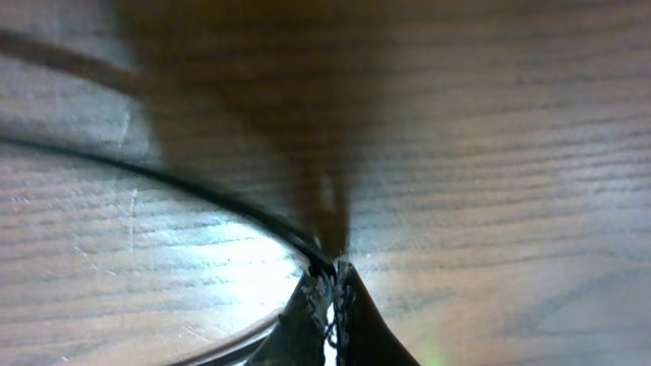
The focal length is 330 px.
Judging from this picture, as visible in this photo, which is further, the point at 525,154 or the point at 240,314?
the point at 240,314

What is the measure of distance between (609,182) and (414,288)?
67mm

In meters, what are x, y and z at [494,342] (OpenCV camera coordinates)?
(0.078, 0.073, 0.148)

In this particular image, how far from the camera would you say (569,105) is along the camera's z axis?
8.0 cm

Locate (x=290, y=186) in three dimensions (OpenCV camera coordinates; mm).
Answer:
(-8, 1, 83)

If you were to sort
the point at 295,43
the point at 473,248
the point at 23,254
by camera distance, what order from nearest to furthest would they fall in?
the point at 295,43
the point at 23,254
the point at 473,248

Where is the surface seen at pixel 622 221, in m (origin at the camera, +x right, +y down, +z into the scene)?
(0.100, 0.013, 0.109)

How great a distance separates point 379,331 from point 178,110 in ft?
0.198

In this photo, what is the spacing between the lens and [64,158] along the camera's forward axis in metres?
0.070

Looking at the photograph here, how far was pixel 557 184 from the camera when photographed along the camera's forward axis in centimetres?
9.5

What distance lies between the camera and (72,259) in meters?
0.087

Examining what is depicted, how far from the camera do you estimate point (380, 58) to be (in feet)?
0.221

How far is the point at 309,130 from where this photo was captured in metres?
0.075

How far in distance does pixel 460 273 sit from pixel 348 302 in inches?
2.06

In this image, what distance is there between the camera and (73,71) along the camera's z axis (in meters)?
0.061

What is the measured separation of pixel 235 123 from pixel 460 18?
0.166 feet

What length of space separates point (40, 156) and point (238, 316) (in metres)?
0.073

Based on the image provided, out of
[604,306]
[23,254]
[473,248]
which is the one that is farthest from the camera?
[604,306]

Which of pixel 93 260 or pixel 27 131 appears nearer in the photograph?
pixel 27 131

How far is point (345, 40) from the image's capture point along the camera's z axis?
2.53 inches

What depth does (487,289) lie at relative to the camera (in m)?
0.122

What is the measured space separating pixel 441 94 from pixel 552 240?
0.074 m
